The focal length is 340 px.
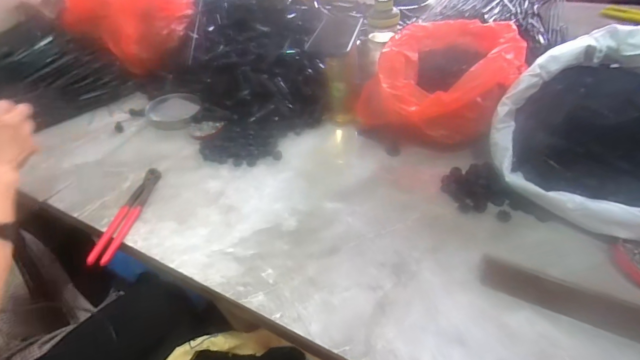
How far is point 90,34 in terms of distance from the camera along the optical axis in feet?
3.321

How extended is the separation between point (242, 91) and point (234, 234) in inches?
15.28

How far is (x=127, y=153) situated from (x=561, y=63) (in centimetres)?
83.9

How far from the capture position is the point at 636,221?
0.423 meters

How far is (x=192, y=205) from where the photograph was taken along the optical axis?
0.596 m

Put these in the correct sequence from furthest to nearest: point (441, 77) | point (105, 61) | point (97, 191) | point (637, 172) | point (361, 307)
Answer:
point (105, 61)
point (441, 77)
point (97, 191)
point (637, 172)
point (361, 307)

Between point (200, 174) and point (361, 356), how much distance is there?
43.9 centimetres

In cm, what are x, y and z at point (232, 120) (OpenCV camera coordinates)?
(-19.8, -13.5, 75.9)

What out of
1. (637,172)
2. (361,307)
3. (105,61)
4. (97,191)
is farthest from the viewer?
(105,61)

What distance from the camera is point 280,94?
0.763 m

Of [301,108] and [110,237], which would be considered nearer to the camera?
[110,237]

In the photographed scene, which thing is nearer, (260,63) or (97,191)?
(97,191)

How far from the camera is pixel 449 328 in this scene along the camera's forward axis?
40.9cm

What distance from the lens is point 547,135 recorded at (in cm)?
65.1

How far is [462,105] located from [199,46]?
66.0 centimetres

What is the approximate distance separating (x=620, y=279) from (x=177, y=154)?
0.757m

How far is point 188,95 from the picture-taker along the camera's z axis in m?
0.841

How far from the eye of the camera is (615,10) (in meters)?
1.044

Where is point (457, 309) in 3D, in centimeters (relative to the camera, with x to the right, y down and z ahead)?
(17.3, 16.3, 42.3)

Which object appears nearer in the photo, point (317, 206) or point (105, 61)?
point (317, 206)

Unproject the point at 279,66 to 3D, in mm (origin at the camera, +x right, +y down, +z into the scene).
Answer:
(-94, -266, 788)

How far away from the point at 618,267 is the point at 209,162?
671 millimetres

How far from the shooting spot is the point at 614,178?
1.753ft
